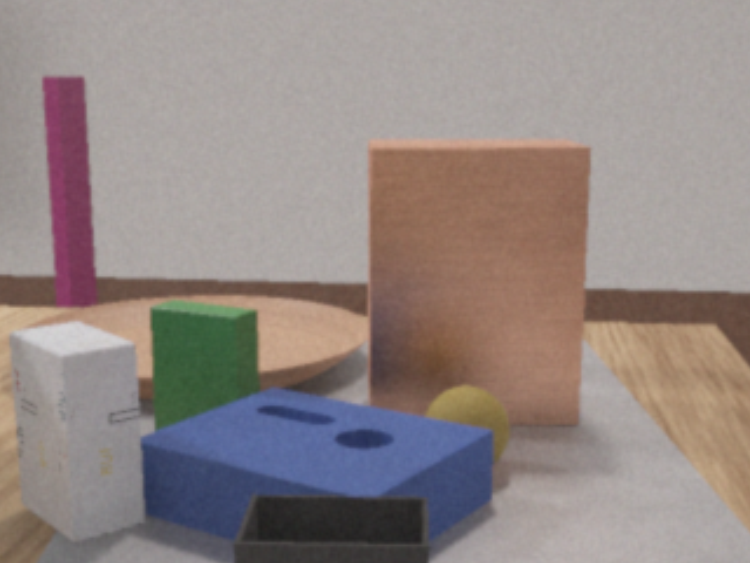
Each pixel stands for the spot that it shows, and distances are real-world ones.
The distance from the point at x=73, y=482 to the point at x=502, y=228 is 26.5 cm.
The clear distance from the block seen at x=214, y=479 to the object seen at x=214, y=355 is 0.8 cm.
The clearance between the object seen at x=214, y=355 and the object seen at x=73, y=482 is 7.1 cm.
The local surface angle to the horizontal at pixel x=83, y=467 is 90 deg.
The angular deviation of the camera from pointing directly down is 79 deg.
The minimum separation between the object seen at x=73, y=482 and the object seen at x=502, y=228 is 16.3 cm.
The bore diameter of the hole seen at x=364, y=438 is 2.7 cm.
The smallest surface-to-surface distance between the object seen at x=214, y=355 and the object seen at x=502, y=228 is 6.6 cm.
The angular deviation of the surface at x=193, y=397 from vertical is 0 deg.
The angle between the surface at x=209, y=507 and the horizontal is 90 deg.
